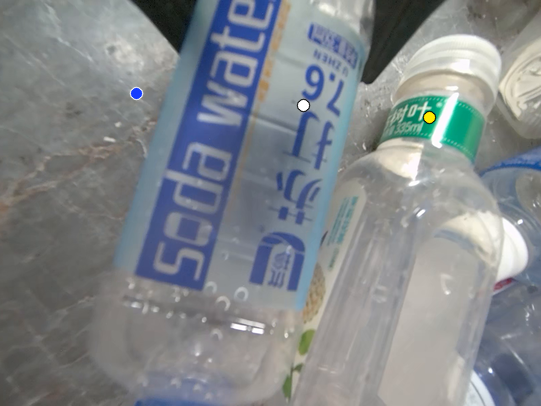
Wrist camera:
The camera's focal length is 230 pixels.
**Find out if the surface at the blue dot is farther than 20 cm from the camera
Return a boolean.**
false

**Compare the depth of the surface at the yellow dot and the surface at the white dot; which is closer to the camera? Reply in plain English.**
It's the surface at the white dot.

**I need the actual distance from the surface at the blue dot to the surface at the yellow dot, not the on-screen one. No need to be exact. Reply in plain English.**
The distance is about 13 cm.

